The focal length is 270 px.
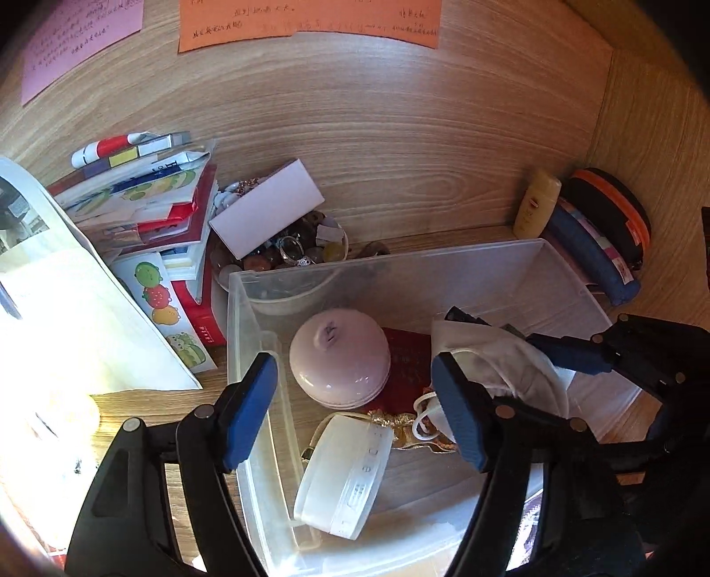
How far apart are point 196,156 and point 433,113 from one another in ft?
0.670

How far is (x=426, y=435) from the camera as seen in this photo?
0.144 meters

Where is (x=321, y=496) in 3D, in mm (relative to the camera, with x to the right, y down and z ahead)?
(-14, 82, 84)

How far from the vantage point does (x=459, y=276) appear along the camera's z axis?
20.0 cm

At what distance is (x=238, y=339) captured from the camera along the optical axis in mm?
122

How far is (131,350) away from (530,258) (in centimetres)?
31.7

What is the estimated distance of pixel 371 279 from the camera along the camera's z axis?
0.180 meters

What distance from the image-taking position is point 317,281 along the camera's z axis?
16.9cm

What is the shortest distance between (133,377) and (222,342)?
82 millimetres

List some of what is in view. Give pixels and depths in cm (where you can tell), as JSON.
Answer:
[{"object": "pale pink round lidded case", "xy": [339, 360], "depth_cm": 15.2}, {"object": "blue fabric pencil case", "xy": [590, 253]}, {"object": "yellow tube", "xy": [535, 204], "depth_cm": 27.9}, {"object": "red printed packet", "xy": [406, 368], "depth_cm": 18.1}, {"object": "white round plastic container", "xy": [344, 470], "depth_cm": 9.1}]

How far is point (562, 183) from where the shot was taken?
312 mm

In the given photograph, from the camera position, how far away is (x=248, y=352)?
136 mm

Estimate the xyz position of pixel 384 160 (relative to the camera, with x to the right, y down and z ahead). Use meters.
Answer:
(0.027, -0.119, 0.235)

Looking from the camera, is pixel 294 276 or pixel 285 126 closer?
pixel 294 276

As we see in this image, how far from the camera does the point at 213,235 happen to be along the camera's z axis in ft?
0.581

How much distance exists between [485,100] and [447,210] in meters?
0.139

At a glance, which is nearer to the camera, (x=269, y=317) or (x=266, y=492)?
(x=266, y=492)

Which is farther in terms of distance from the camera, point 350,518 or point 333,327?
point 333,327
